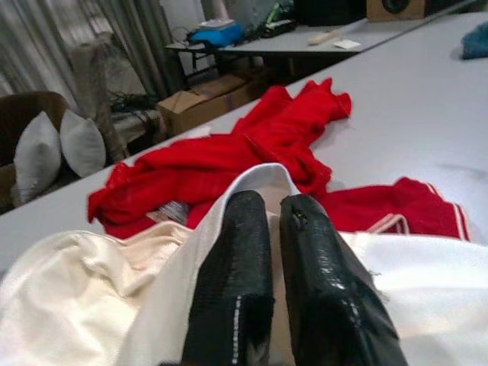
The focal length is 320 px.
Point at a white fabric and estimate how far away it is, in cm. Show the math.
Location: (81, 140)
Edge pixels: (62, 150), (99, 132)
Size in pixels = sqrt((99 - 62)^2 + (150 - 132)^2) = 41 px
Physical size ≈ 15.5 cm
Depth = focal length * physical size / size in pixels = 320 * 15.5 / 41 = 121.0 cm
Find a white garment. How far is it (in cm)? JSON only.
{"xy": [72, 293], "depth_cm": 18.8}
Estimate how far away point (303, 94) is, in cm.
61.4
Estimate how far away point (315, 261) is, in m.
0.064
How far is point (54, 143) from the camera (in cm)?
117.4
